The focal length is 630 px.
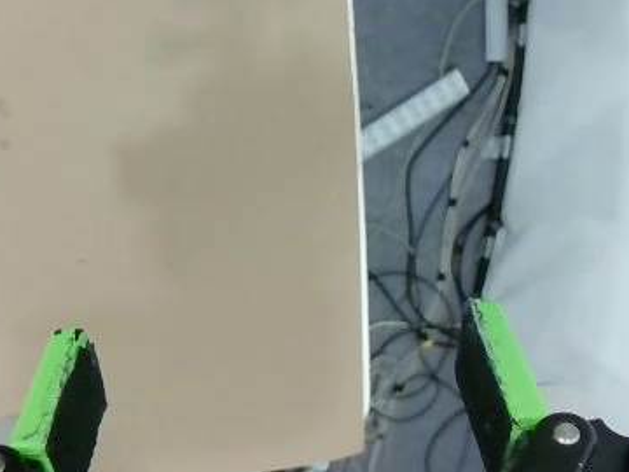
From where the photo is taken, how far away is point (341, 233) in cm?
43.8

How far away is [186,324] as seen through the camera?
42.8cm

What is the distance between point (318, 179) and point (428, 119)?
983 mm

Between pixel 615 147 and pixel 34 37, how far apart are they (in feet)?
3.186

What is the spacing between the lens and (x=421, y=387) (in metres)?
1.553

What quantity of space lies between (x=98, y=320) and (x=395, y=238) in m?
1.053

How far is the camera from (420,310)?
1.483m

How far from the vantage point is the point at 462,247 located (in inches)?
57.51

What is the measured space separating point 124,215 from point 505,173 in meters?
1.192

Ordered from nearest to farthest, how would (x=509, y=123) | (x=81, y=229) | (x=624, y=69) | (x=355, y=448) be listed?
(x=81, y=229) → (x=355, y=448) → (x=624, y=69) → (x=509, y=123)

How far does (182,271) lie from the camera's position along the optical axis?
416mm

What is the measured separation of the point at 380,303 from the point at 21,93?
3.835 ft

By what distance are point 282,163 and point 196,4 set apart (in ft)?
0.382

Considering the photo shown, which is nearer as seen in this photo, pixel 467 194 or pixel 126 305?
pixel 126 305

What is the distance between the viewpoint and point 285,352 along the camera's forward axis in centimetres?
45.4

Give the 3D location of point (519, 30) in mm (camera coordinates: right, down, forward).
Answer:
(476, -457, 1345)

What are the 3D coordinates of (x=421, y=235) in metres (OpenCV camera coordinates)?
(0.244, 0.000, 1.426)

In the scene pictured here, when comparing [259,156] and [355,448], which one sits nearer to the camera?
[259,156]

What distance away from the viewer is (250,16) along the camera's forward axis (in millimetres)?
378

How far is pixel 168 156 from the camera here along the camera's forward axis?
1.282 feet

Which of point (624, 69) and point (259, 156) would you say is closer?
point (259, 156)

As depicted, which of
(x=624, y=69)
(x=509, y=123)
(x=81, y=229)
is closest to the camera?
(x=81, y=229)

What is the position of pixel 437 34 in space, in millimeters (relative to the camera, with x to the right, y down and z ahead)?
(271, -429, 1301)
